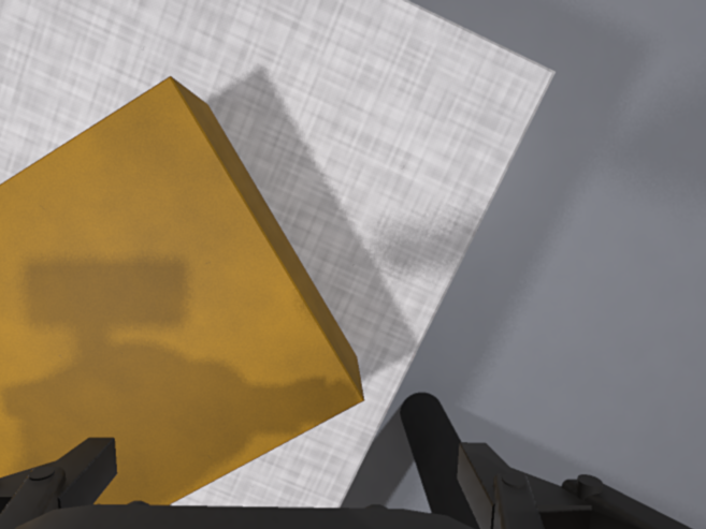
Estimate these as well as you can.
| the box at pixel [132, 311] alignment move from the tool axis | 0.078 m to the left, 0.013 m up. |
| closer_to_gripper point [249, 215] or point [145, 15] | Point [249, 215]. |
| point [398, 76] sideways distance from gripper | 0.047 m to the right. |
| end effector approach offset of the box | 0.105 m. |
